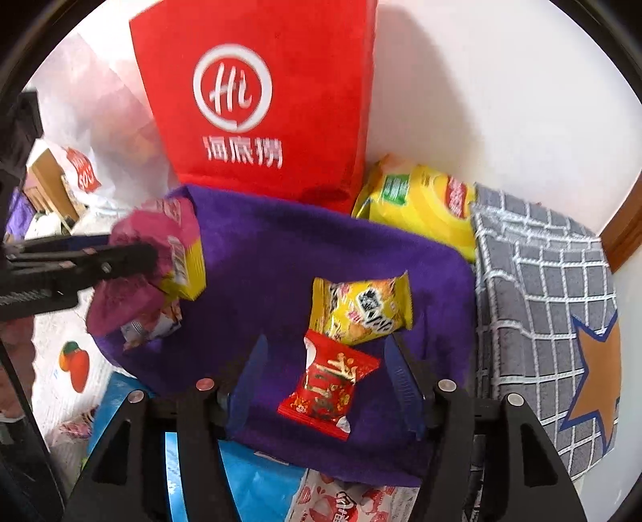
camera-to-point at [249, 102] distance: 16cm.
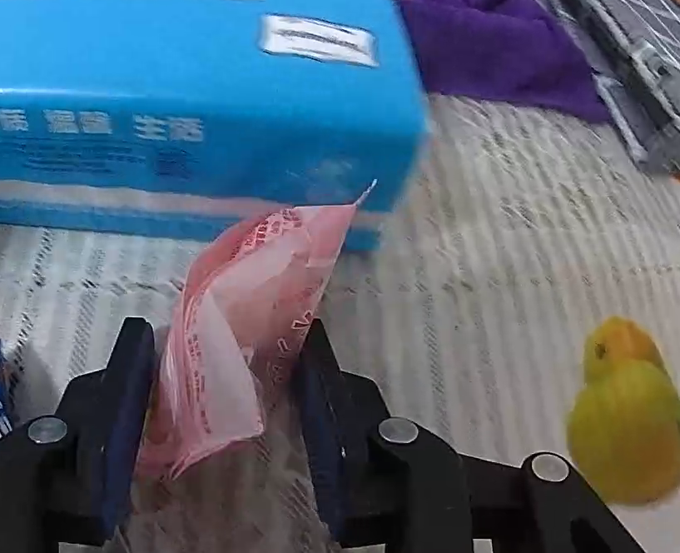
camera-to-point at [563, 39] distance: 19cm.
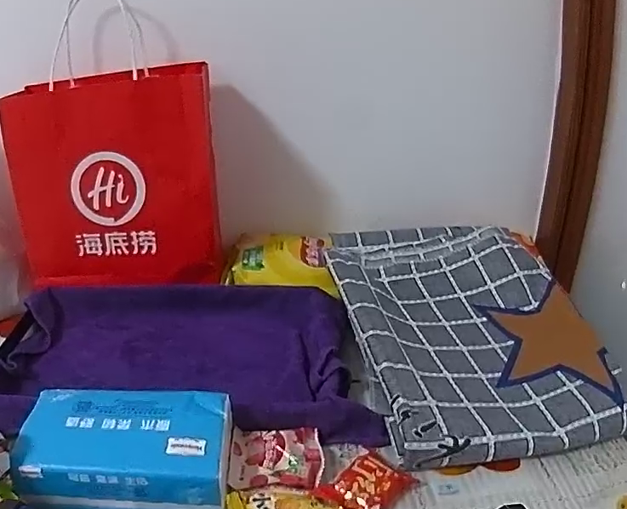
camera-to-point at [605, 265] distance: 63cm.
